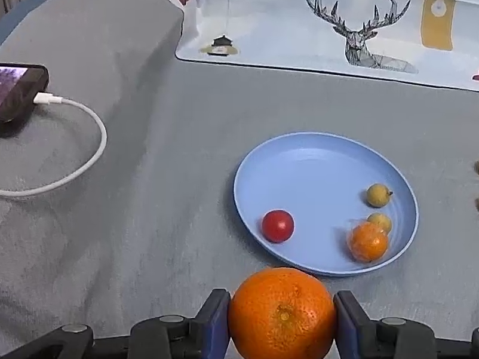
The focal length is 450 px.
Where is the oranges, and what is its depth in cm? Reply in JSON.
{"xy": [282, 320], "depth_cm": 12.7}
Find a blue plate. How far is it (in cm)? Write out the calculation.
Location: (297, 165)
Edges: (236, 172), (415, 236)
Apparent size = √((415 − 236)² + (236 − 172)²) = 190 px
Physical size ≈ 20.0 cm
Depth = focal length × physical size / apparent size = 450 × 20.0 / 190 = 47.4 cm
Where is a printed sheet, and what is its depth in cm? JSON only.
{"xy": [417, 27], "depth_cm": 75.7}
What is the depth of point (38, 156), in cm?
29.0
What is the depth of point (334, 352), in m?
0.366
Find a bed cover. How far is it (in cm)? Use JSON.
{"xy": [70, 128], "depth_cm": 32.6}
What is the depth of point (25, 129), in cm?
29.4
